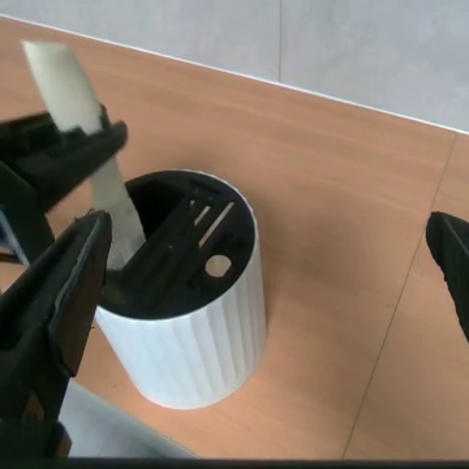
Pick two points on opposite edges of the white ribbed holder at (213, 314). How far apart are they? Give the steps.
True span ≈ 14.6 cm
Endpoints: (129, 375), (261, 281)
Span in pixels = √((261 - 129)² + (375 - 281)²) = 162 px
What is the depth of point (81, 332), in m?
0.101
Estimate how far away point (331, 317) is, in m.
0.476
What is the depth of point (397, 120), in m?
0.673
